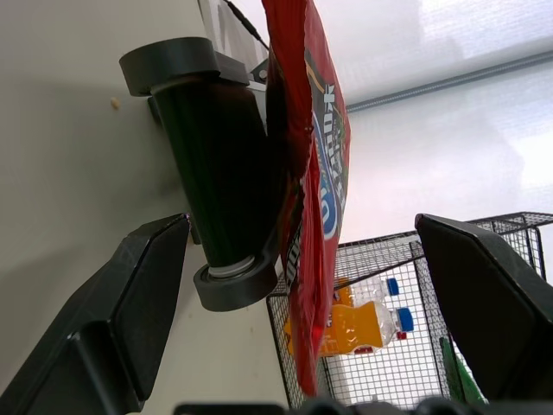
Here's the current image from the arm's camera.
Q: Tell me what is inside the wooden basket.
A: The basket is black wire mesh, not wooden, and it holds bottles with blue caps and orange contents.
Q: From where this photo was taken, how far away is the bag at pixel (313,189)? (in metres)
A: 0.099 metres
Q: Which is closest to the camera between pixel (511,361) and pixel (384,326)?
A: Pixel (511,361)
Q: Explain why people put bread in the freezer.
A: Freezing bread slows spoilage and keeps mold from growing, so it lasts longer.
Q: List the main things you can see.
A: Red package, dark green cylinder with black ends, wire basket, bottles, black gripper fingers
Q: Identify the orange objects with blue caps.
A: Plastic bottles
Q: Pixel (491,16) vs pixel (467,298): is the first one farther from the camera? Return a boolean.
A: True
